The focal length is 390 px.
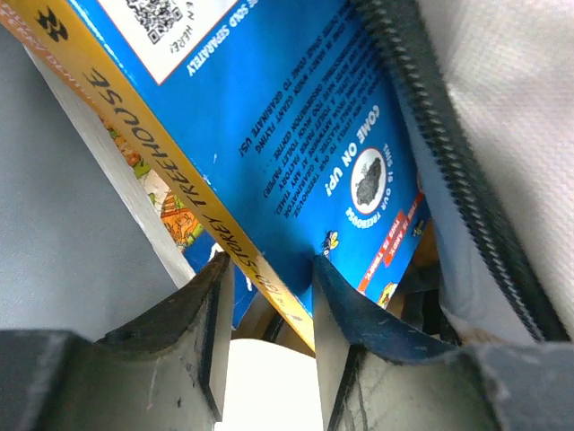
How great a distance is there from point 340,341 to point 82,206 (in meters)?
0.136

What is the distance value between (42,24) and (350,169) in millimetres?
108

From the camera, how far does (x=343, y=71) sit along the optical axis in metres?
0.140

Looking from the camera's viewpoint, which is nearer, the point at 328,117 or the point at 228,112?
the point at 228,112

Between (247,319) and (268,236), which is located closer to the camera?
(268,236)

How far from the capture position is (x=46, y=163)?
0.501 feet

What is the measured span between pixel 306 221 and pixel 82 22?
8.9 centimetres

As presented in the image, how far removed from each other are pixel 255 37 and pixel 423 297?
0.669ft

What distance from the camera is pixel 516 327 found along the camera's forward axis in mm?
172

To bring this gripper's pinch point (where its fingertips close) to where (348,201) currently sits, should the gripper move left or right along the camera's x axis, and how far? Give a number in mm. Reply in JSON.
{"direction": "right", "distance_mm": 31}

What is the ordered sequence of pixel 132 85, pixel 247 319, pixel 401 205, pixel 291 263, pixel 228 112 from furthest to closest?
pixel 247 319, pixel 401 205, pixel 291 263, pixel 228 112, pixel 132 85

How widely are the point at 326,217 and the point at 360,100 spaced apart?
0.047 metres

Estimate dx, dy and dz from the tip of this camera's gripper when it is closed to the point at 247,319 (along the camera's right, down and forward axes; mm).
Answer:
(-17, 41, 76)

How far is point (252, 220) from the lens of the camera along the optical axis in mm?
119

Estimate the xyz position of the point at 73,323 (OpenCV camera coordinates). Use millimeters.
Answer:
(-94, 47, 165)

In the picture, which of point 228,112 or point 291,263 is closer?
point 228,112

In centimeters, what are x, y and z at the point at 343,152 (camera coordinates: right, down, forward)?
(2.1, -2.4, 14.8)

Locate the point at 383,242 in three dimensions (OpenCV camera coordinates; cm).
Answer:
(4.4, 1.3, 18.1)

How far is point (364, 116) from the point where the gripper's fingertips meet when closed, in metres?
0.069

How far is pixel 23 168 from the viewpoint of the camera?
0.480ft

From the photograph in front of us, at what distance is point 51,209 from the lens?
15.5 cm

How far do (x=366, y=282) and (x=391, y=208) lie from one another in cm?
3.6

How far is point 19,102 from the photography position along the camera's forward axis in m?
0.143

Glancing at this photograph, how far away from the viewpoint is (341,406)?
7.2cm

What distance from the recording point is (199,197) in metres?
0.112

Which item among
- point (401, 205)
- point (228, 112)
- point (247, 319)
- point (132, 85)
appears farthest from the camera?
point (247, 319)

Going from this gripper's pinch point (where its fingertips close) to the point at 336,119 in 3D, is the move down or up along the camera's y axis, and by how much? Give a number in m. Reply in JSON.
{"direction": "up", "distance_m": 0.054}
